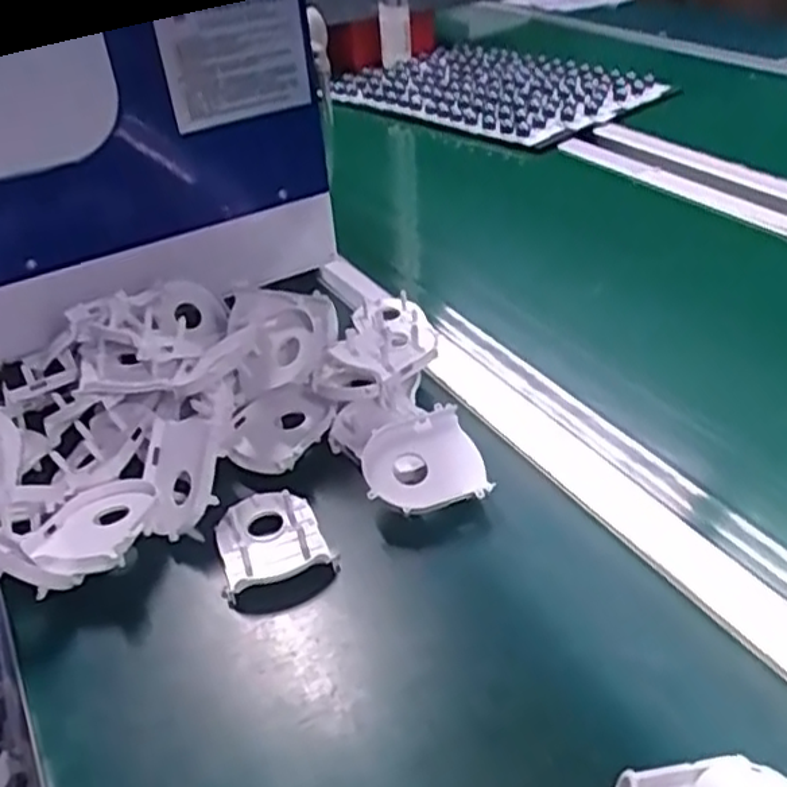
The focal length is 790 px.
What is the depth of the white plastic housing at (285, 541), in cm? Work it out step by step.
Edges: (222, 595), (337, 557)
Real size ≈ 7.9 cm
Size in the image = √((337 − 222)² + (595 − 557)²) = 121 px
Distance = focal length × real size / size in the image = 790 × 7.9 / 121 = 51.6 cm
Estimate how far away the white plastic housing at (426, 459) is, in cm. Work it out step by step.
Edges: (367, 496), (480, 453)
Real size ≈ 8.3 cm
Size in the image = √((480 − 367)² + (496 − 453)²) = 121 px
Distance = focal length × real size / size in the image = 790 × 8.3 / 121 = 54.2 cm
